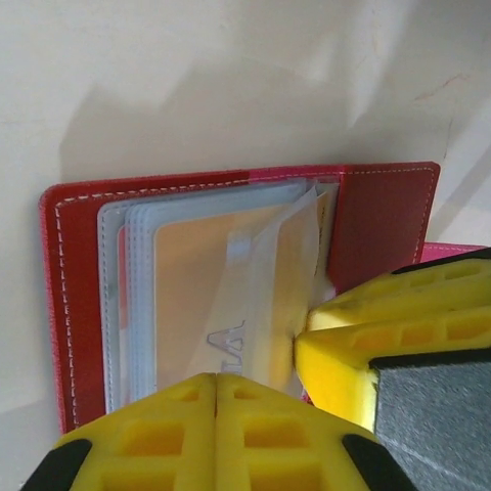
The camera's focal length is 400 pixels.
Q: Given the gripper's current pointing direction, how far ahead of the fingertips is the red card holder seen at (384, 198) in centimetres? Format: JSON
A: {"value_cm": 8.3}
Q: Relative to the gripper, how far over to the left or right is the red card holder seen at (384, 198) in centimetres? Format: JSON Count right as positive.
A: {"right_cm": 6.7}
Q: In this camera frame, is the red card holder seen at (384, 198) above or below where the gripper is pointing, i.e. should it move up or down? Format: JSON
A: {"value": "up"}
